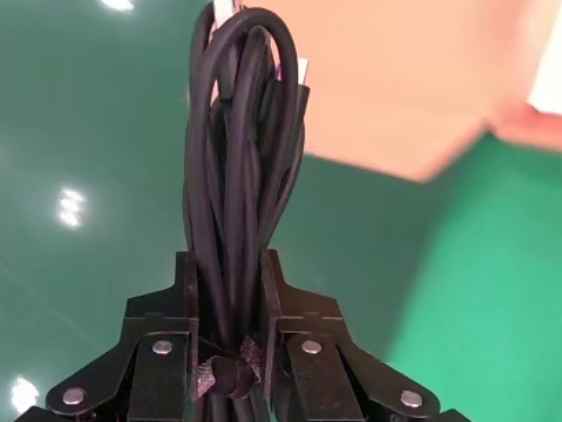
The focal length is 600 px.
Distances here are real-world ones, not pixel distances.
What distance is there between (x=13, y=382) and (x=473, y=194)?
1.988 ft

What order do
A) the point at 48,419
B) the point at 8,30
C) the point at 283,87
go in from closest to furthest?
the point at 48,419
the point at 283,87
the point at 8,30

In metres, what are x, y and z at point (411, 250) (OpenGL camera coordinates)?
(0.091, -0.029, -0.444)

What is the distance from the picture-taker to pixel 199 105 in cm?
14.8

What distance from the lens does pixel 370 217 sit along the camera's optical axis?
0.46 metres

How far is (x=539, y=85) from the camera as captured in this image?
404 mm

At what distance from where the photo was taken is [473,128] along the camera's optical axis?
1.341ft

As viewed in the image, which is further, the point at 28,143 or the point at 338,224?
the point at 28,143

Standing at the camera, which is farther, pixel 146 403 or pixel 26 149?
pixel 26 149

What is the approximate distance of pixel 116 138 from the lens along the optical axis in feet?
2.04

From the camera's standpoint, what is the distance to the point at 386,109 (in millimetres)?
439

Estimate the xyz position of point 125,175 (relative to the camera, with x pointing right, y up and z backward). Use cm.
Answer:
(-16.2, 3.7, -61.1)

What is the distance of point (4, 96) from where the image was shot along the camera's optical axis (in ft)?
2.46

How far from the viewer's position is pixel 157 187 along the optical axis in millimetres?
585

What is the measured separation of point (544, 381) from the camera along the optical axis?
15.56 inches

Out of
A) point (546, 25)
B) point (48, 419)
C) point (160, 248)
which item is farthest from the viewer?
point (160, 248)

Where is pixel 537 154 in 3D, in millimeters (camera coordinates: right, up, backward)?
(160, 34, -407)

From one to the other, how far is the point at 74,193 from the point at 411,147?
1.301 feet

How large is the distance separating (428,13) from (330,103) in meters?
0.09

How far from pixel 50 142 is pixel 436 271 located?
0.48m

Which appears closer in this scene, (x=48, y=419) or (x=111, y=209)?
(x=48, y=419)

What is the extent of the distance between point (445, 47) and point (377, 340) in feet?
0.69

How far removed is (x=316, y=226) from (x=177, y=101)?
0.640ft
